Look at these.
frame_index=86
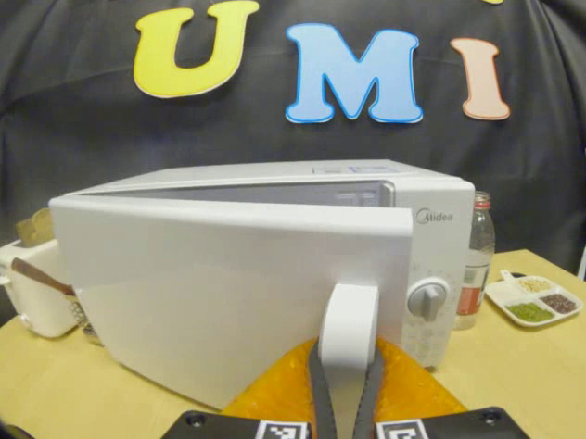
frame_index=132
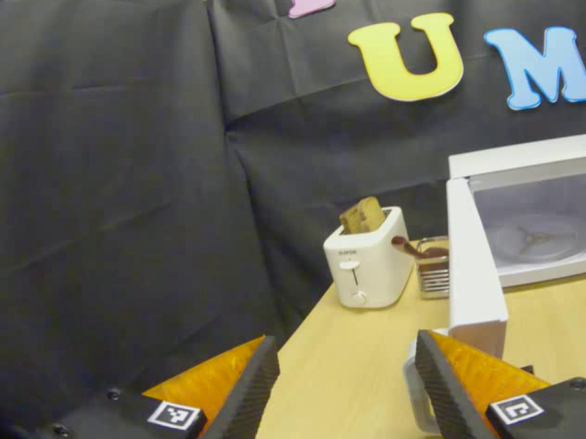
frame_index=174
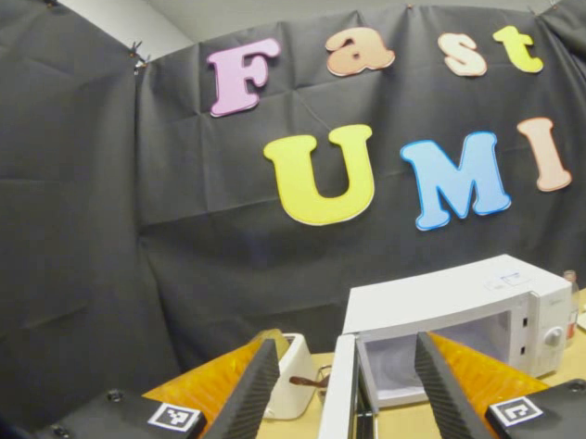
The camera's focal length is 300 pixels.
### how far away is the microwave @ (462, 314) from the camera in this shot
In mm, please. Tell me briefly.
424 mm from the camera.

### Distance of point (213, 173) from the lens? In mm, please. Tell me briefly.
Depth: 952 mm.

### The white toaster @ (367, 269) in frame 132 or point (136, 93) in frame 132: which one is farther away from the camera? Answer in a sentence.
That's point (136, 93) in frame 132.

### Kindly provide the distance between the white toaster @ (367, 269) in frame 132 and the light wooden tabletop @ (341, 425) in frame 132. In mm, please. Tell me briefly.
Best guess: 331 mm.

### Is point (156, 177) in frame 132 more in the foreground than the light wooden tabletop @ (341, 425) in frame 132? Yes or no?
no

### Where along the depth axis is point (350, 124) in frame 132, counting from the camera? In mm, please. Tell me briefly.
Estimated at 833 mm.

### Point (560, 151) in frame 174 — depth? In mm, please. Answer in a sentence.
It's about 762 mm away.

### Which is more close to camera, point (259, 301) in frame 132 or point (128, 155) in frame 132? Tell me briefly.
Point (128, 155) in frame 132, I think.

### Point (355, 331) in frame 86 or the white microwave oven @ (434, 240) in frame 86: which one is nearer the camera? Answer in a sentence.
That's point (355, 331) in frame 86.

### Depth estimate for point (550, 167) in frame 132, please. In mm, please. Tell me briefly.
Roughly 326 mm from the viewpoint.

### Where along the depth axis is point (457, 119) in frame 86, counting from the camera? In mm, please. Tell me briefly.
Roughly 683 mm.

